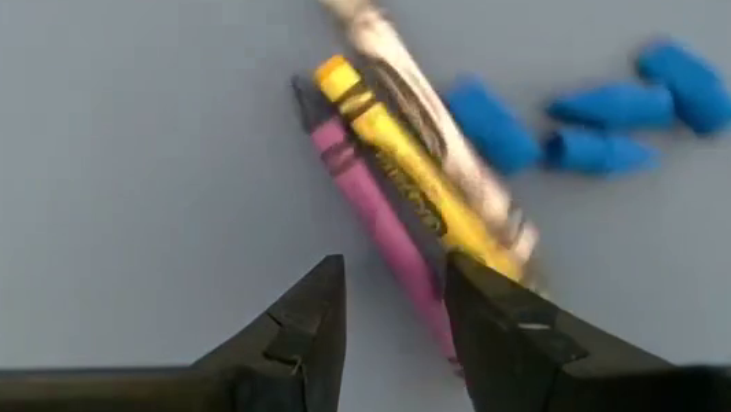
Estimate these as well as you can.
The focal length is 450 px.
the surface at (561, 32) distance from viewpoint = 11 cm
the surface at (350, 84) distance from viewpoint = 10 cm
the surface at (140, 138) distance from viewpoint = 11 cm
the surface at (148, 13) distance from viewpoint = 10 cm
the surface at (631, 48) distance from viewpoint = 11 cm
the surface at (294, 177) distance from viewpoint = 11 cm
